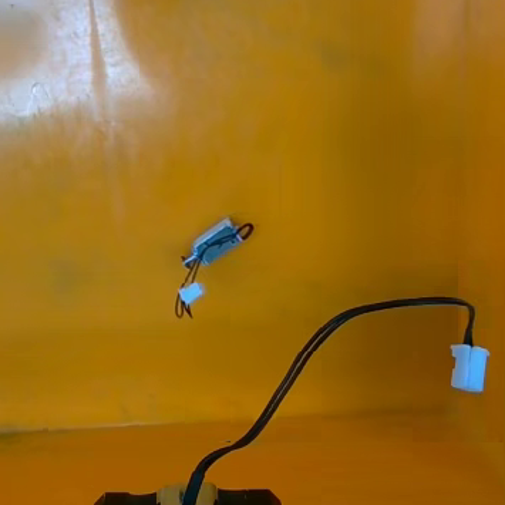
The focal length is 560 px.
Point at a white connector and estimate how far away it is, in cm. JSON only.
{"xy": [468, 367], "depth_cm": 25.1}
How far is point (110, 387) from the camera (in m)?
0.276
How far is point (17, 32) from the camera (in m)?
0.232
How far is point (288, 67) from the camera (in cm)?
23.2
